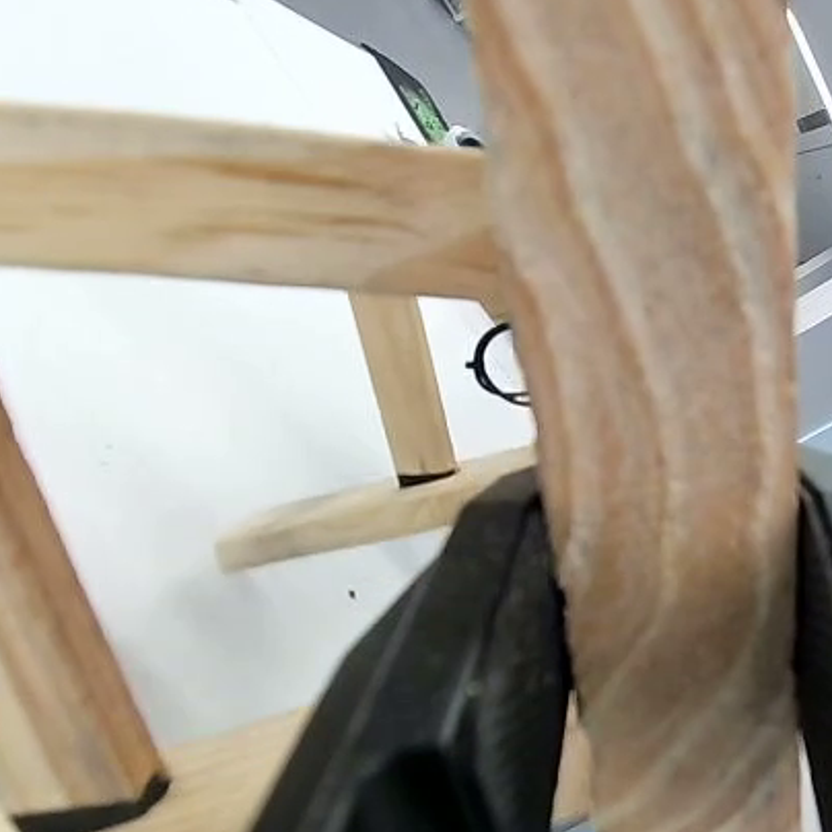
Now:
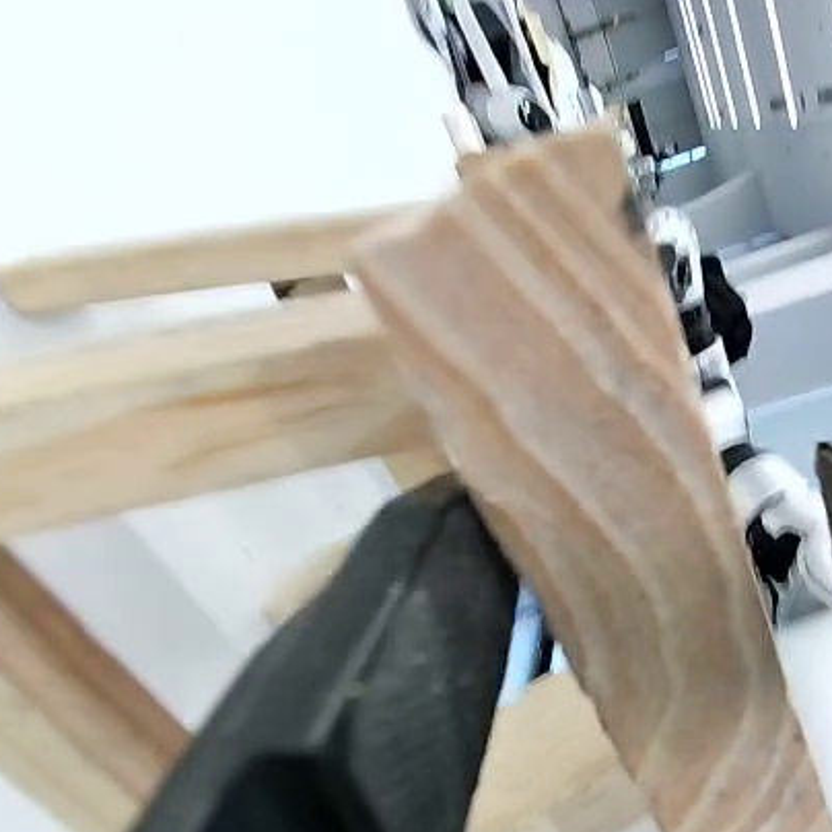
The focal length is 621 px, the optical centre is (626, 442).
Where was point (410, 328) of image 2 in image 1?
moved
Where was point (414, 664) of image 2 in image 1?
on the gripper
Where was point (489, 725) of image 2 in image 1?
on the gripper
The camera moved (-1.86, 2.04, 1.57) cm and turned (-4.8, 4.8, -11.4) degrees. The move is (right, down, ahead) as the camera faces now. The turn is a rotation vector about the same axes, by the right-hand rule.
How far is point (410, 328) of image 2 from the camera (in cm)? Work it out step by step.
Same point in image 1: it moved, so can't triangulate
Depth ≈ 7.3 cm
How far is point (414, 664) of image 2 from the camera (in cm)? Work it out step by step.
Same point in image 1: it moves with the camera, so can't triangulate
Depth ≈ 6.2 cm
